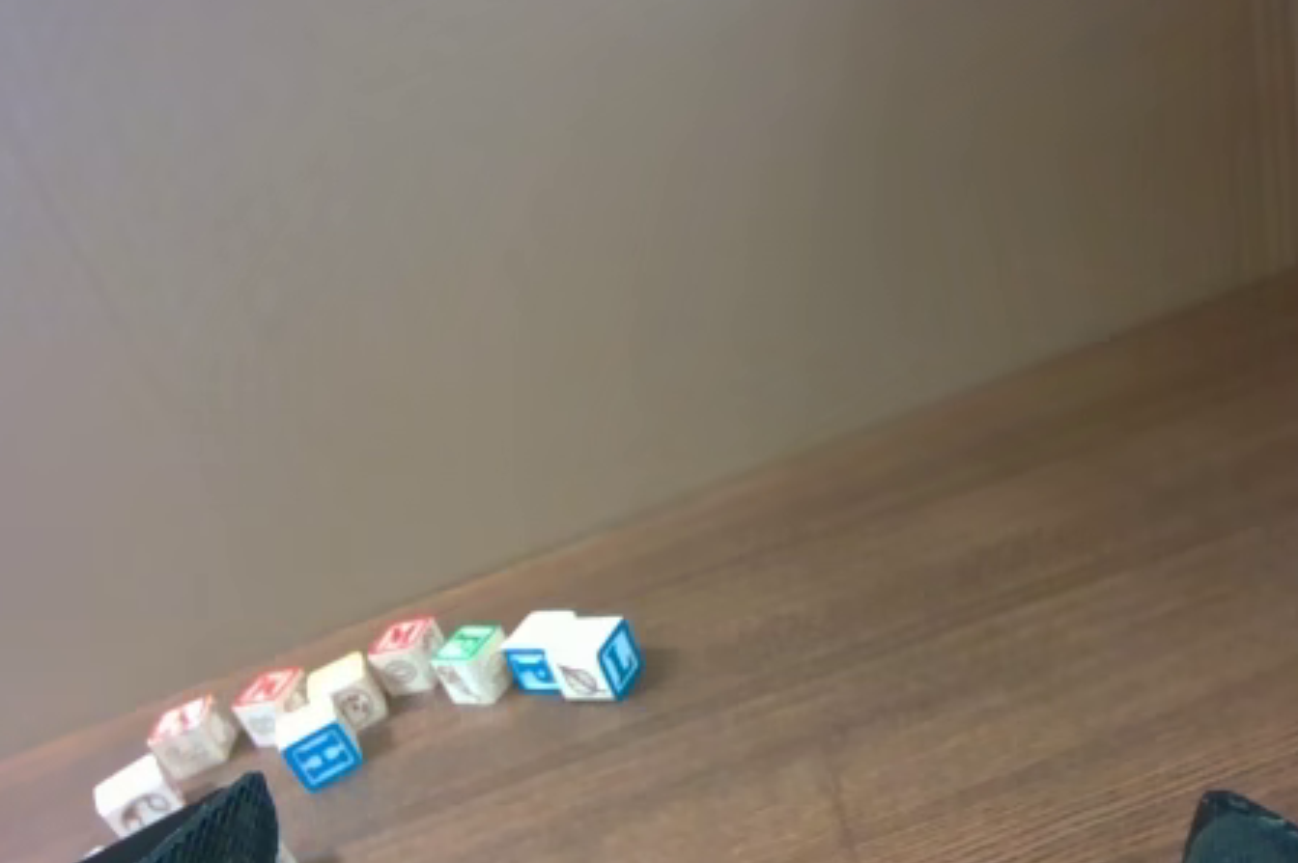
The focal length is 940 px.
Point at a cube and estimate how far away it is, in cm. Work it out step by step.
Location: (470, 667)
Endpoints: (472, 626), (472, 702)
Apparent size = 702 − 626 = 76 px
True size ≈ 3.9 cm
Depth = focal length × true size / apparent size = 940 × 3.9 / 76 = 48.2 cm
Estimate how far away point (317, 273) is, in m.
0.55
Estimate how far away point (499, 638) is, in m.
0.49
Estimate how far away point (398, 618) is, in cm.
61.7
